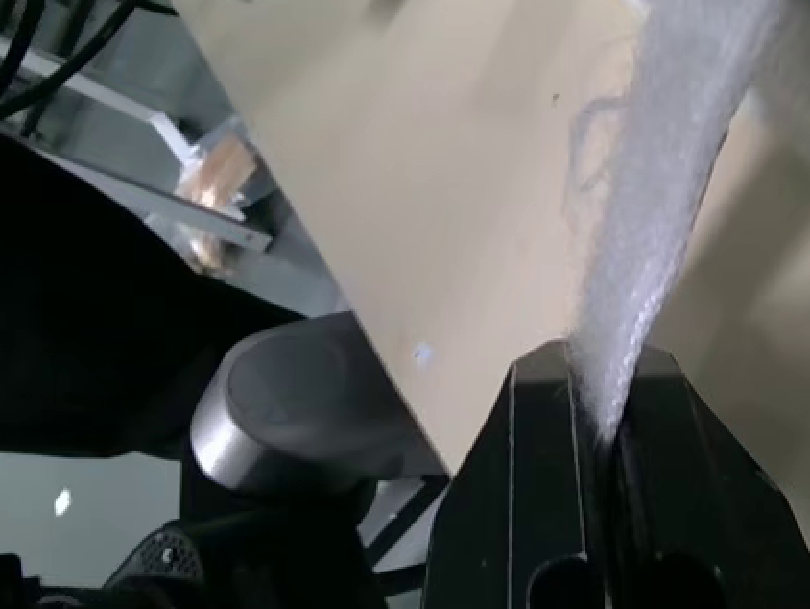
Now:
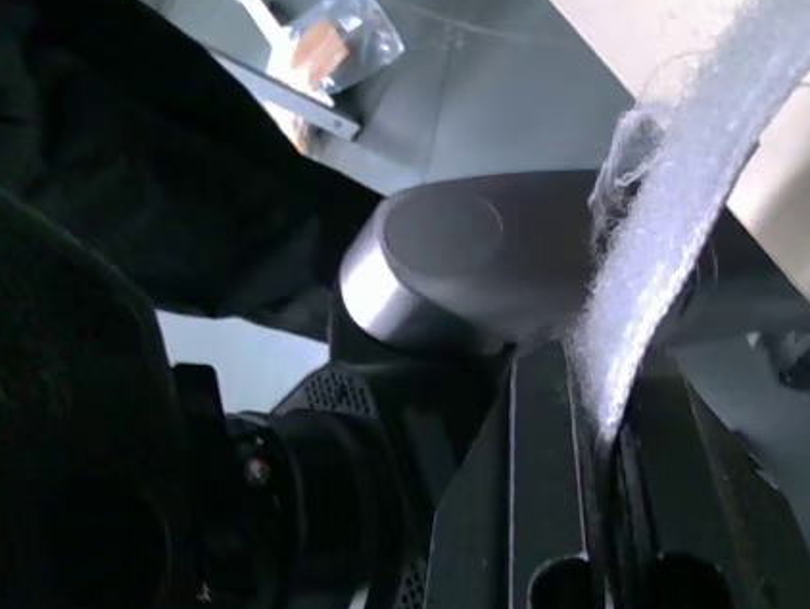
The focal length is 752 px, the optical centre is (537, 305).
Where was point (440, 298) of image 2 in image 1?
[285, 445]
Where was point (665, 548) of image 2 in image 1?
on the gripper
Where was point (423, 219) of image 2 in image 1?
[267, 368]
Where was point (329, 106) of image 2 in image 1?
[239, 220]
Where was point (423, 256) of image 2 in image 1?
[267, 404]
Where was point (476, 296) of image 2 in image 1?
[324, 439]
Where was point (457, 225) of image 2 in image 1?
[302, 370]
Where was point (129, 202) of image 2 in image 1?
[6, 350]
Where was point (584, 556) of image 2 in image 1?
on the gripper
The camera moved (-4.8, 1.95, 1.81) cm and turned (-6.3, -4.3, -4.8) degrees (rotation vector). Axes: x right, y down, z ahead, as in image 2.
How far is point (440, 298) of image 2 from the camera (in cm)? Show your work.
In image 1: (285, 445)
Lens distortion: small
With the camera's turn undone = (285, 445) rotated by (6.3, 4.3, 4.8) degrees = (342, 340)
Disparity in x = 342 − 440 = -98 px
Pixels from centre = 342 − 537 = -195 px
Depth = (focal length × move right − pixels from centre × move ahead) / disparity = (752 × (-4.8) − (-195) × 1.81) / (-98) = (-3609.6 − (-352.95)) / (-98) = -3256.65 / (-98) = 33.2 cm
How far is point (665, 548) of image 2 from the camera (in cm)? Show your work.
In image 1: it moves with the camera, so can't triangulate
Estimated depth ≈ 6.3 cm
